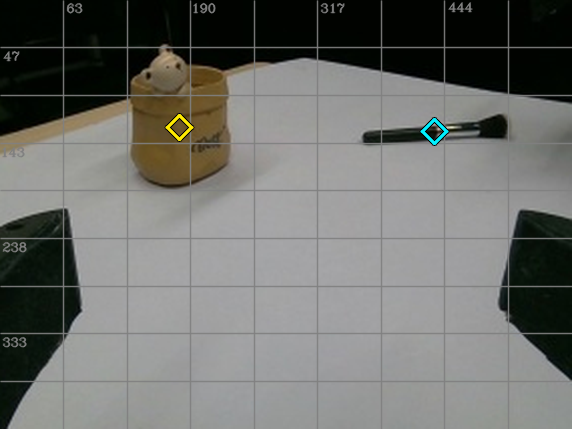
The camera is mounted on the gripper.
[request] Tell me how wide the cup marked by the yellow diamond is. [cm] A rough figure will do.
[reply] About 7 cm.
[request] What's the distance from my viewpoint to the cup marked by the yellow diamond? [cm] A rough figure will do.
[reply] About 33 cm.
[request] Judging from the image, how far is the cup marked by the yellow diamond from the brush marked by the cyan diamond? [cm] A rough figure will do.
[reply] About 25 cm.
